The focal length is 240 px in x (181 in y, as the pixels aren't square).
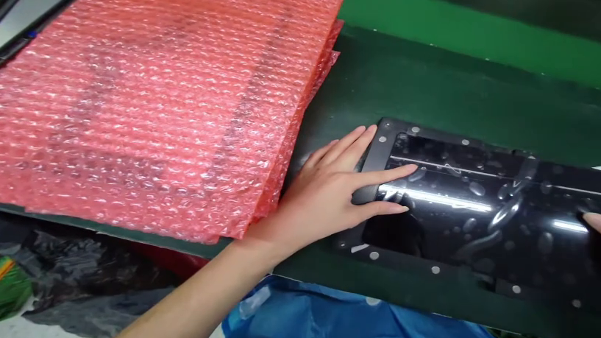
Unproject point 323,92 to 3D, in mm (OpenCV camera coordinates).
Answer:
(28, -123, 282)

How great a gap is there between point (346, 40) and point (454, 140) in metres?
0.222

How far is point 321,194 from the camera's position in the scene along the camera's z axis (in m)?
0.212

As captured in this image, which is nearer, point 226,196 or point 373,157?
point 226,196

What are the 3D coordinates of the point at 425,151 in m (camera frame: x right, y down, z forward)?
(0.135, -0.025, 0.244)

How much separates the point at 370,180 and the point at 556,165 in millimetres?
199

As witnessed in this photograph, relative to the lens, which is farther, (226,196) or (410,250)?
(410,250)

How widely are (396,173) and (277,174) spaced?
11.7cm

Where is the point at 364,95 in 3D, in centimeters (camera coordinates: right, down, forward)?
(7.7, -11.7, 27.6)

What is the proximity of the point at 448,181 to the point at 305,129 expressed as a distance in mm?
171

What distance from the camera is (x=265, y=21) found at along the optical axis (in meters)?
0.194

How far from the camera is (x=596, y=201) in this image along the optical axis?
195 mm

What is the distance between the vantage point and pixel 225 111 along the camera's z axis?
7.21 inches

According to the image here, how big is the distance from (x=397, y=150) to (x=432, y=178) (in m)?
0.052

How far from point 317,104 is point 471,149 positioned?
0.611 ft

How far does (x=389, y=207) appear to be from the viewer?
229 millimetres

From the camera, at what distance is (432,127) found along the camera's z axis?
0.858 feet

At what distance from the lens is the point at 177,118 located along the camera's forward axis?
183 millimetres

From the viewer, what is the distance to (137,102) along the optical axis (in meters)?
0.187

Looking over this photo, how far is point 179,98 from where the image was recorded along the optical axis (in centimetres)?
18.6
